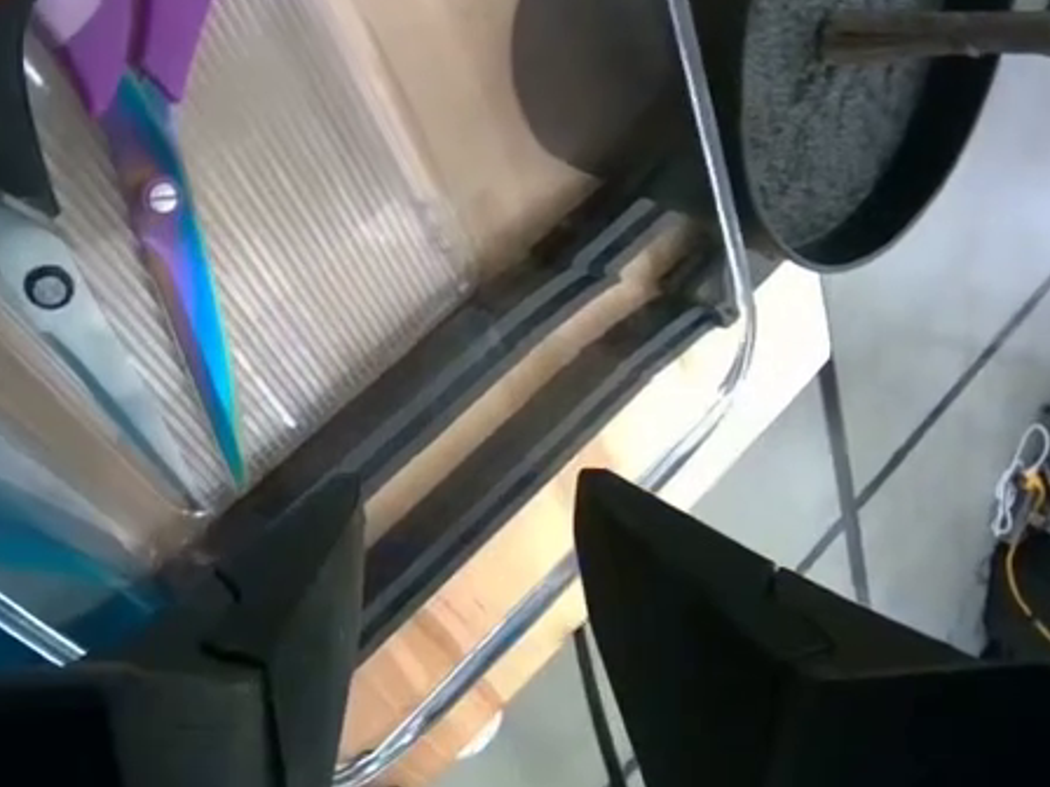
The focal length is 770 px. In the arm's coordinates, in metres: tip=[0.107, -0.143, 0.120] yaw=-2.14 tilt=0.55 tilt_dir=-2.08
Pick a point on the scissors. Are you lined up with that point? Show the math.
Scissors: pixel (123, 17)
Spot straight below the gripper: (211, 320)
Error right in the picture ~ -0.017 m
Error up in the picture ~ 0.076 m
Picture right, in the arm's axes = (cos(yaw), sin(yaw)) = (cos(-2.14), sin(-2.14)) = (-0.539, -0.842)
Picture up, in the arm's axes = (-sin(yaw), cos(yaw)) = (0.842, -0.539)
Move = error right * picture right + error up * picture up = -0.017 * (-0.539, -0.842) + 0.076 * (0.842, -0.539) = (0.073, -0.027) m
Goal = tip + move = (0.107, -0.143) + (0.073, -0.027) = (0.180, -0.170) m
Distance to move = sqrt(0.073**2 + (-0.027)**2) = 0.078 m
Lined up (within 0.02 m)? 0.078 >= 0.02, so no
